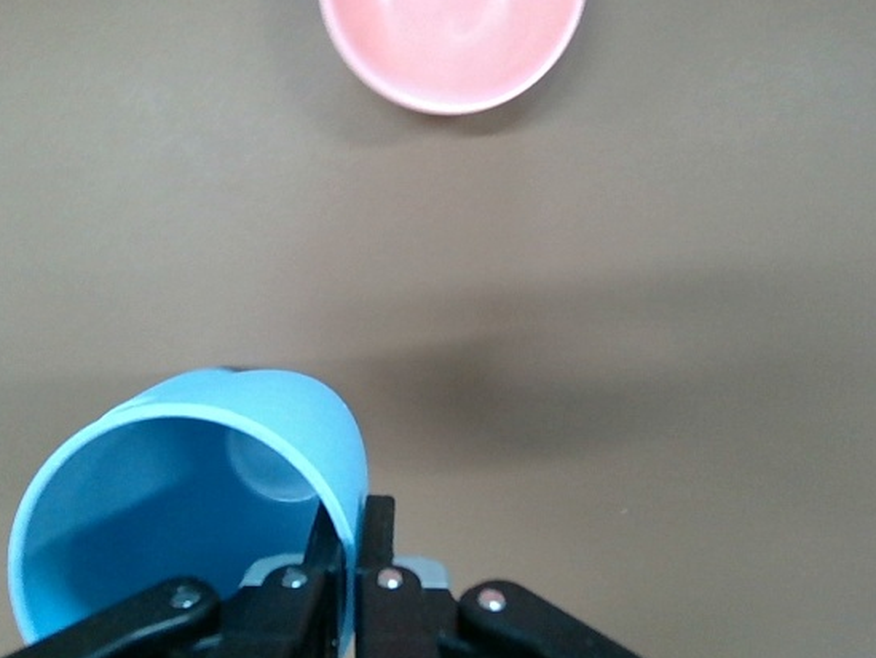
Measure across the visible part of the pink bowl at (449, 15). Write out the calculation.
Real span ≈ 12.9 cm
Edge pixels: (324, 19), (578, 19)
Span in the image = 578 − 324 = 254 px
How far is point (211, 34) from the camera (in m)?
0.365
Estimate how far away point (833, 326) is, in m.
0.397
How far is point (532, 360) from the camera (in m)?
0.401
